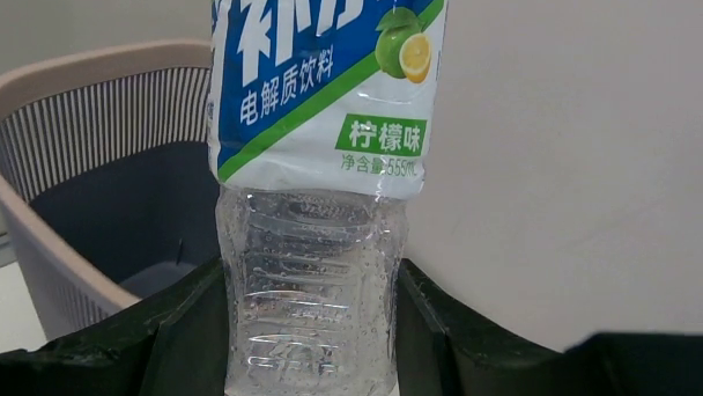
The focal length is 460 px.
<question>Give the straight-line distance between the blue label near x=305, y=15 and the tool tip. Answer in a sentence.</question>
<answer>Distance from the claw tips to the blue label near x=305, y=15 is estimated at 7.8 centimeters.</answer>
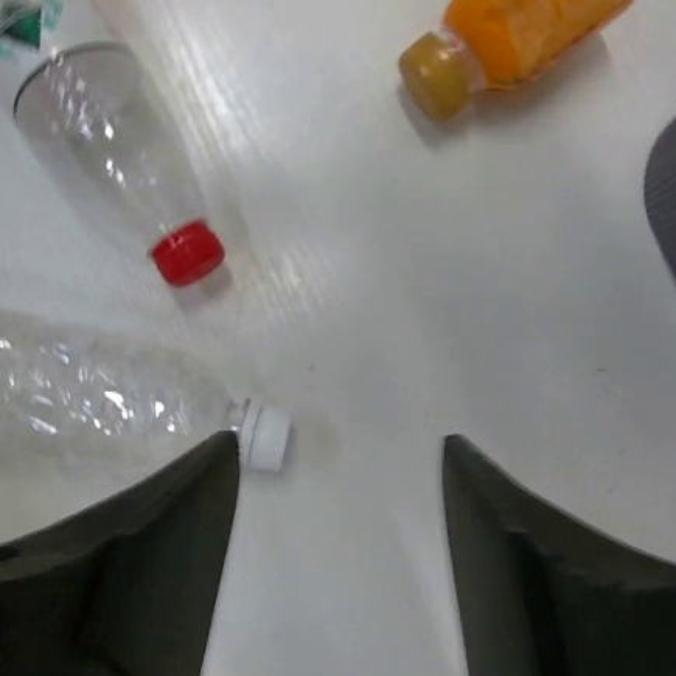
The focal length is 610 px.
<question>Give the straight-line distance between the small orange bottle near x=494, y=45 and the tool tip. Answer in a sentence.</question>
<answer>Distance from the claw tips to the small orange bottle near x=494, y=45 is estimated at 23.8 centimeters.</answer>
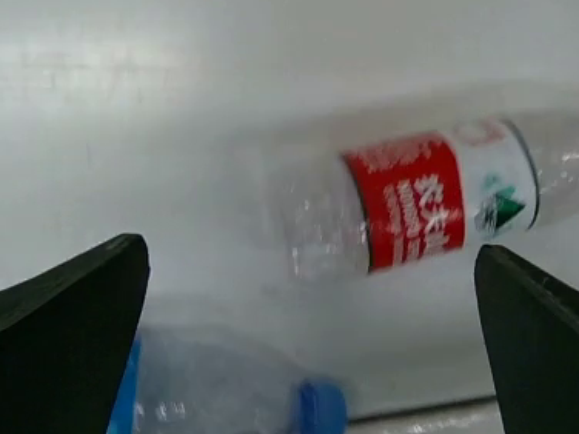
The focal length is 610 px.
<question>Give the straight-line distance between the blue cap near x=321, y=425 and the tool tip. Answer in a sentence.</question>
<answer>Distance from the claw tips to the blue cap near x=321, y=425 is estimated at 20.5 centimeters.</answer>
